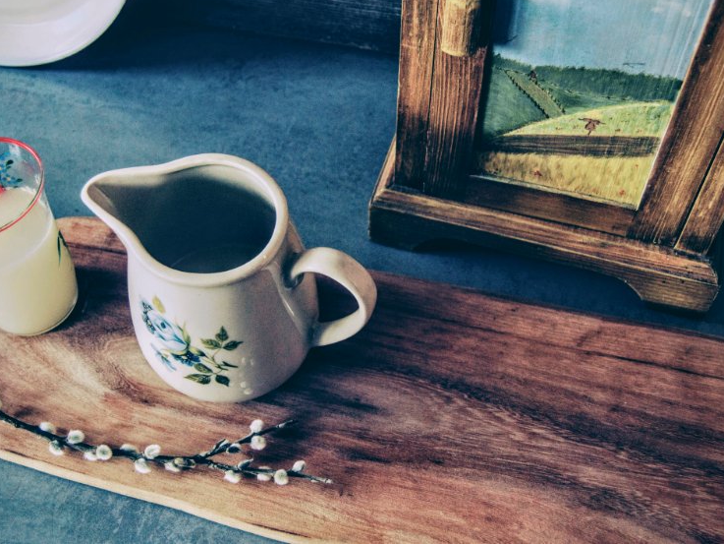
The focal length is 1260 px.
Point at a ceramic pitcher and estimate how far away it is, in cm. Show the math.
Position in the image: (220, 274)
Edge pixels: (120, 171), (303, 360)
Size in pixels = √((303 - 120)² + (360 - 171)²) = 263 px
True size ≈ 11.6 cm
Depth = focal length · true size / size in pixels = 1260 · 11.6 / 263 = 55.6 cm
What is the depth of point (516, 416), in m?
0.581
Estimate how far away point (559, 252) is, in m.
0.688
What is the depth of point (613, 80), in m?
0.597
